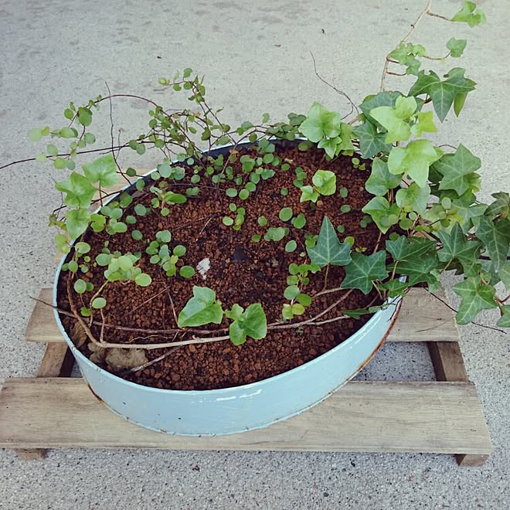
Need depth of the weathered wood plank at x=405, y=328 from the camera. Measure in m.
0.718 metres
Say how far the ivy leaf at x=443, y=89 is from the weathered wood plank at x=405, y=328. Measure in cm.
21.7 centimetres
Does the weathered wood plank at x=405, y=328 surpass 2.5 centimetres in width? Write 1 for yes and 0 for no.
1
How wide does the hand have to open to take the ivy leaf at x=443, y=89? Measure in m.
0.052 metres
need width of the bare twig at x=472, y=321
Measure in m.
0.002 metres
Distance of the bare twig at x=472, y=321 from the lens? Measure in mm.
781 millimetres
